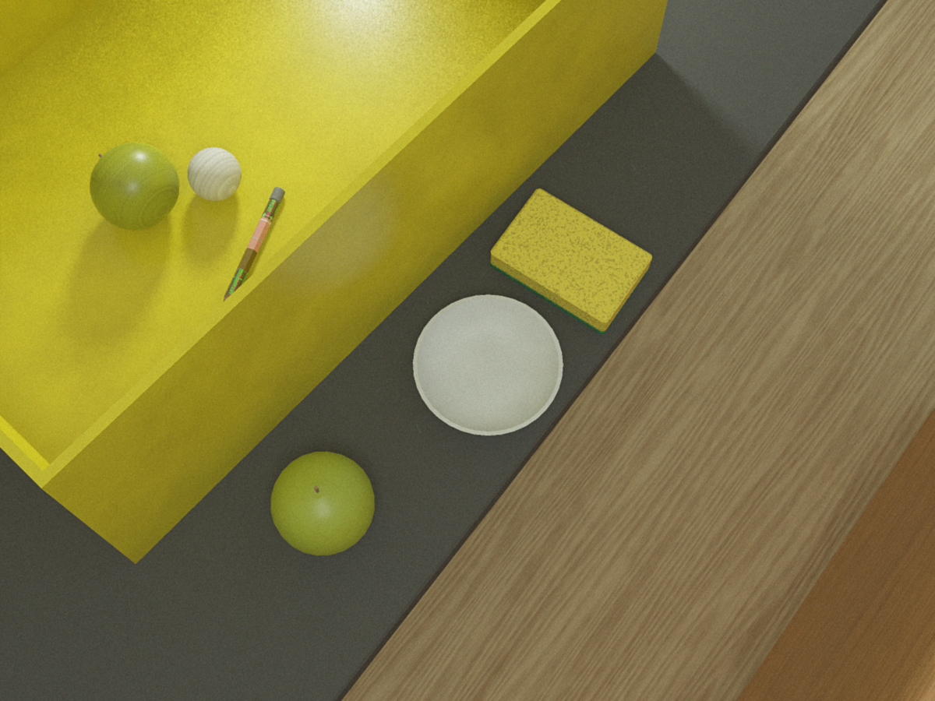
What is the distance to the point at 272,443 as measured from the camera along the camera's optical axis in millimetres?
971

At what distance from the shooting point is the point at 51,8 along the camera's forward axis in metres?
1.074

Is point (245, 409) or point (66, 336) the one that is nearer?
point (245, 409)

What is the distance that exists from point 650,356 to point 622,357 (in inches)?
1.53

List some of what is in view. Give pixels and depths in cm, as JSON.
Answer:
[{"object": "sponge", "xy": [570, 261], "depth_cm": 99.5}, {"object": "ball", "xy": [214, 174], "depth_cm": 100.5}]

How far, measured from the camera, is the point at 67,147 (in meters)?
1.059

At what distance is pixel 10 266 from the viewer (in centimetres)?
102.1

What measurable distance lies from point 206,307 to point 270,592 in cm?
23.3

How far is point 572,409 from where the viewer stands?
177.7 centimetres

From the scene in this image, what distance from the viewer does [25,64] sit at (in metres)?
1.088

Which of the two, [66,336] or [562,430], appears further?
[562,430]

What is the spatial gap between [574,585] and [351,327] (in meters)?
0.832

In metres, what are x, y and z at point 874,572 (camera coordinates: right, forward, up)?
(0.411, 1.286, -0.224)

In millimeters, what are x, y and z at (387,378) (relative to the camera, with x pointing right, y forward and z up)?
(-62, 989, -21)

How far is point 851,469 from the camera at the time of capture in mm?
1745

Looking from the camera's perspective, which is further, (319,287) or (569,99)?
(569,99)

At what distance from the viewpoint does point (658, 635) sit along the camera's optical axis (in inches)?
65.60

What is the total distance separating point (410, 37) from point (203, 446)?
0.418 metres
